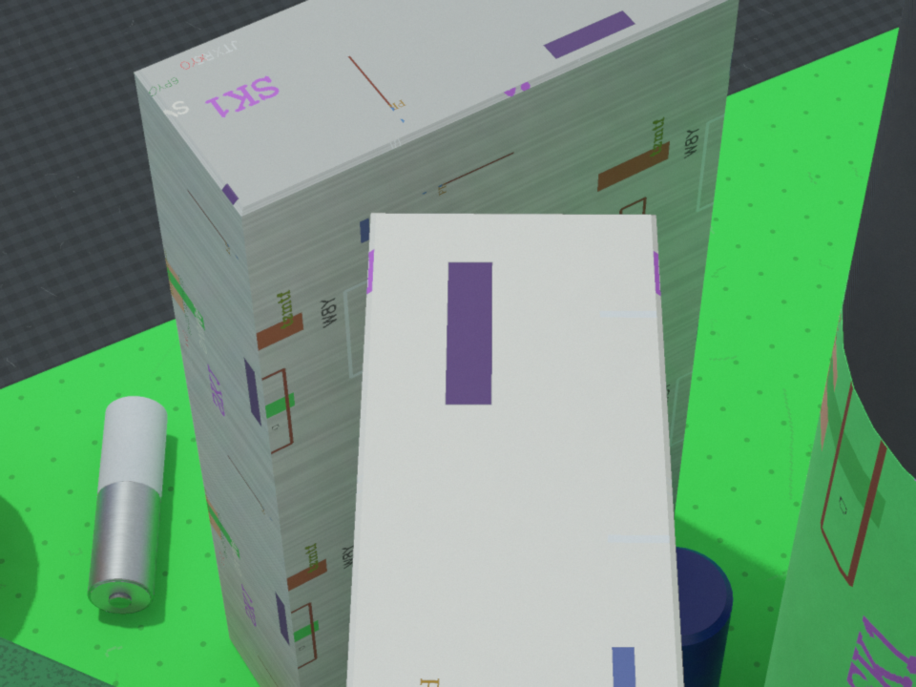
- What is the depth value of the battery at (128, 506), in inches?
= 19.0
- Give an estimate of the distance between the spot at pixel (277, 325) and the spot at pixel (343, 656). Use inches.
= 4.3
- From where the camera is, is the spot at pixel (199, 407) the more distant one compared to the spot at pixel (277, 325)? Yes or no?
= yes
- Estimate the distance between the camera and the spot at pixel (35, 684). Use inches.
= 17.0
